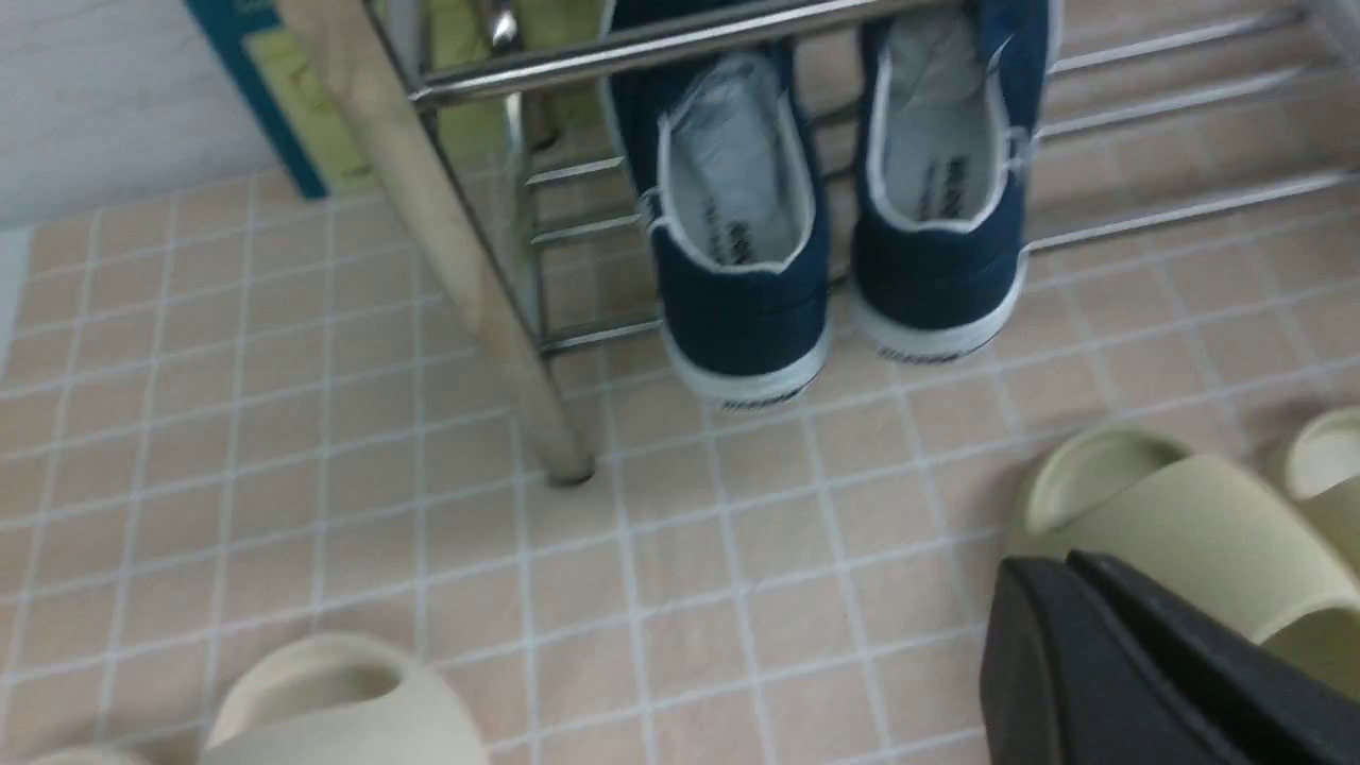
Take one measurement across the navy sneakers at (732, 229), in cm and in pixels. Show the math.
True span ≈ 6.6 cm
Endpoints: (652, 248), (824, 208)
Apparent span = √((824 − 652)² + (248 − 208)²) = 177 px
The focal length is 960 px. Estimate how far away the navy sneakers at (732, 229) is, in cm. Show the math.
Depth = focal length × true span ÷ apparent span = 960 × 6.6 ÷ 177 = 35.8 cm
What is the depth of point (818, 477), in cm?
46.3
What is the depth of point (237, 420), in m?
0.518
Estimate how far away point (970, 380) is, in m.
0.480
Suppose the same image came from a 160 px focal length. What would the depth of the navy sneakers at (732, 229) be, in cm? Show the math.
Depth = focal length × true span ÷ apparent span = 160 × 6.6 ÷ 177 = 6.0 cm
